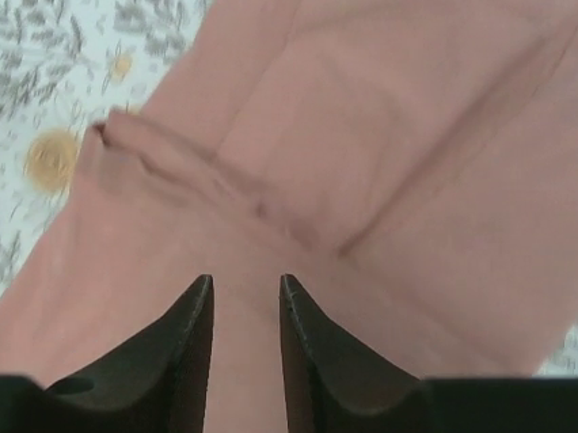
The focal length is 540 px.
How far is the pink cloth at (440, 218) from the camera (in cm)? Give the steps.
Physical span ≈ 23.1 cm
Opposite edges: (196, 41), (575, 316)
Span in the image = √((575 − 196)² + (316 − 41)²) = 468 px
Depth = focal length × physical span / span in the image = 540 × 23.1 / 468 = 26.7 cm
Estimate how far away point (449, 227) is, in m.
0.240
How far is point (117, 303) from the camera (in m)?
0.275
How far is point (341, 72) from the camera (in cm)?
27.1
